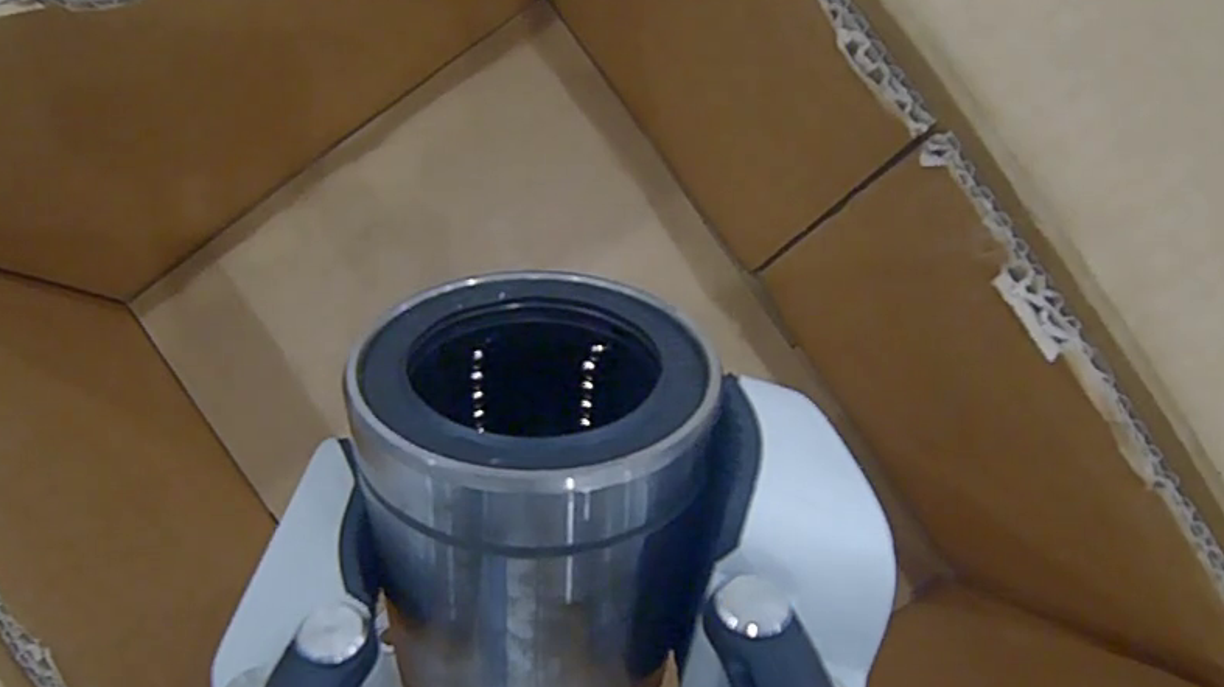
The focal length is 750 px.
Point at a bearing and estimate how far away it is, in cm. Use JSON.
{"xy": [531, 479], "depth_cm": 8.6}
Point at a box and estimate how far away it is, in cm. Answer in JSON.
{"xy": [55, 122], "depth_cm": 20.1}
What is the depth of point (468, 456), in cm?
8.9
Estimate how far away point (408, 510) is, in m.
0.10
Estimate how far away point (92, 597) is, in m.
0.19
